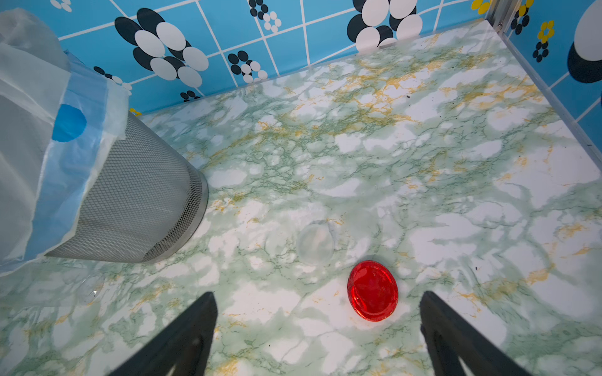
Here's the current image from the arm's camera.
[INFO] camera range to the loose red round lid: 261 mm
